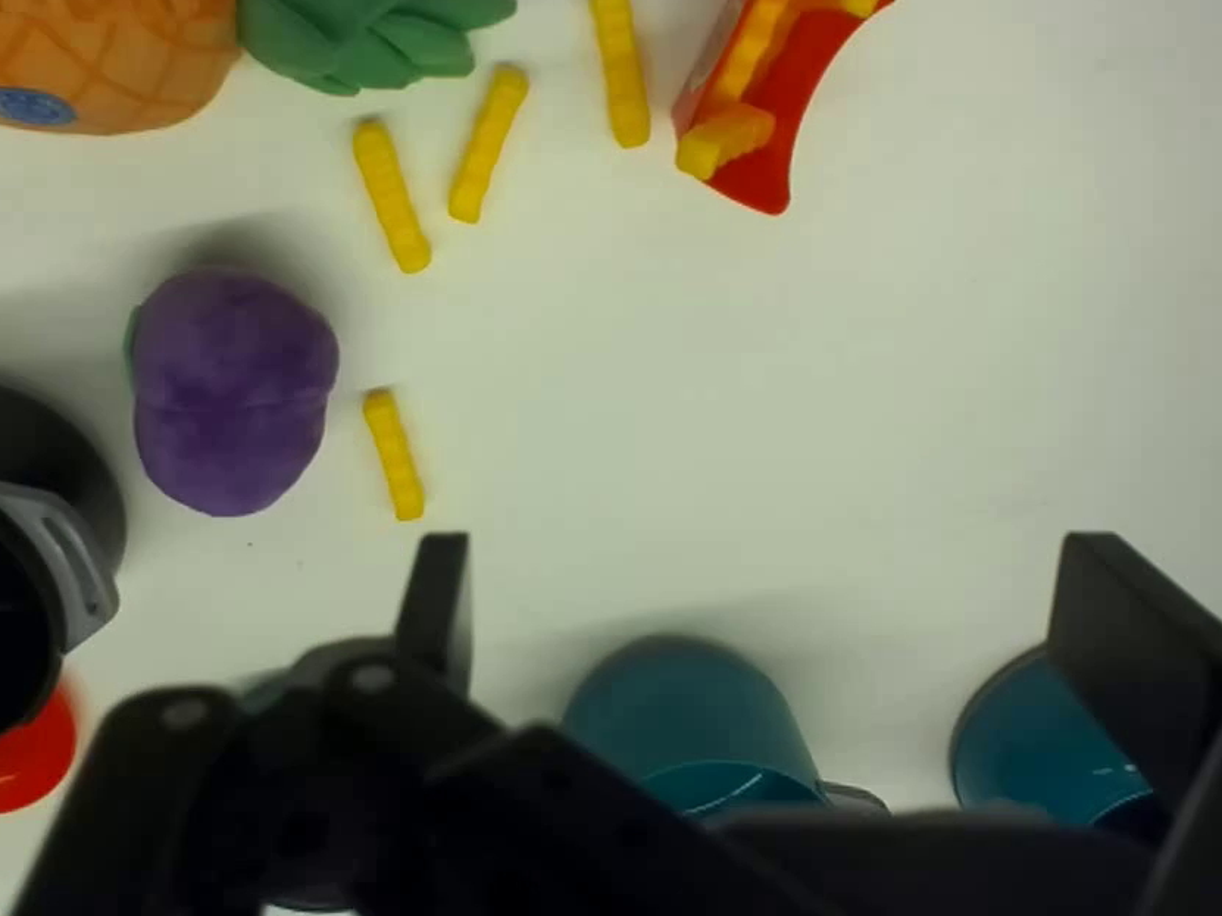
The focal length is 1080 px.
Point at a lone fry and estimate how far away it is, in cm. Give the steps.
Position in the image: (394, 456)
Edges: (373, 389), (415, 519)
Span in pixels = √((415 - 373)² + (519 - 389)²) = 137 px
Actual span ≈ 5.6 cm
Distance from the camera = focal length × actual span / span in pixels = 1080 × 5.6 / 137 = 44.1 cm
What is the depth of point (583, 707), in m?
0.47
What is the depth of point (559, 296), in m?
0.40
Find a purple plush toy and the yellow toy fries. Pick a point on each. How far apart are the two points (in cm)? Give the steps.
Purple plush toy: at (231, 393), depth ≈ 35.2 cm
Yellow toy fries: at (490, 144), depth ≈ 36.8 cm
Difference in the image plane ≈ 12.0 cm
Depth difference = 36.8 - 35.2 = 1.6 cm
Distance = √(difference in the image plane² + depth difference²) = √(12.0² + 1.6²) = 12.1 cm
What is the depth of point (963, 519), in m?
0.46
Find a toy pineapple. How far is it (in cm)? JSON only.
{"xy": [58, 11], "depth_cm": 27.9}
